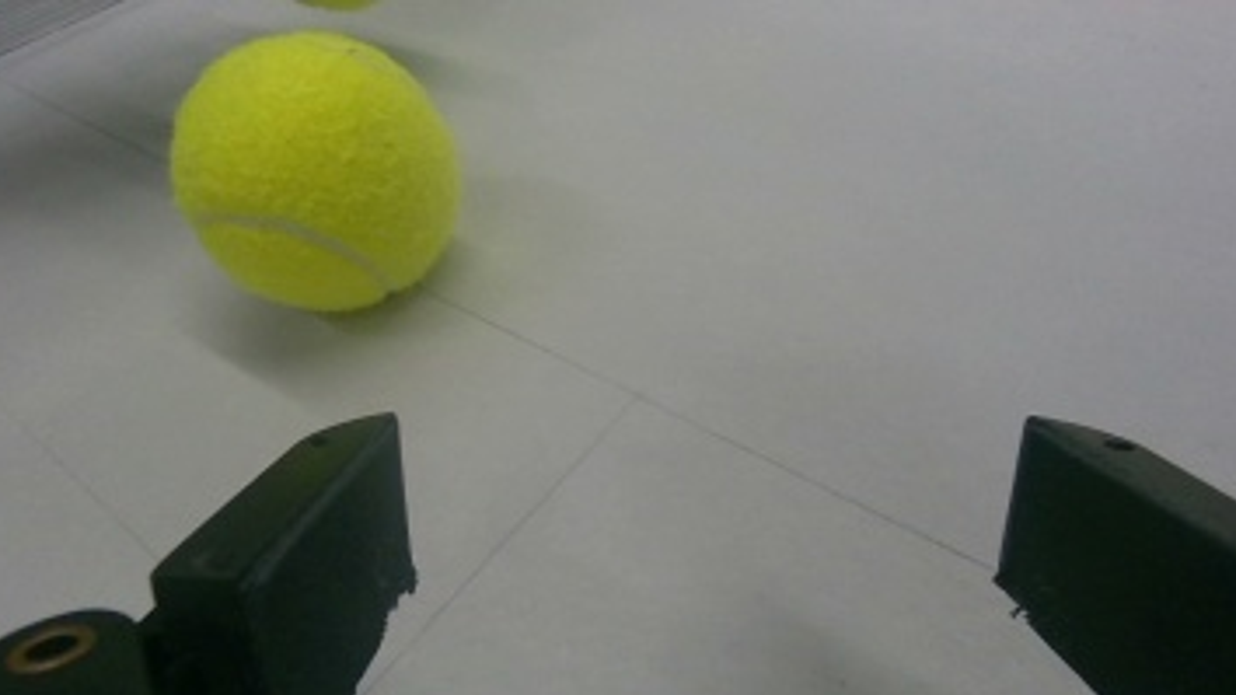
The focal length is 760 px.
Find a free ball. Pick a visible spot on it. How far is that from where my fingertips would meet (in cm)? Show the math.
Where the fingertips would meet: pixel (694, 462), depth ≈ 11.2 cm
Free ball: pixel (315, 169), depth ≈ 16.3 cm
Forward = object depth − fingertip depth = 16.3 − 11.2 = 5.1 cm
Right of the fingertips ≈ -7.8 cm
Down from the fingertips ≈ -6.0 cm
Straight-line distance = √(forward² + right² + down²) = √(5.1² + (-7.8)² + (-6.0)²) = 11.1 cm
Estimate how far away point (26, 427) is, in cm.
19.6
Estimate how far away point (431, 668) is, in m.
0.14
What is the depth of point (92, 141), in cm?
29.1
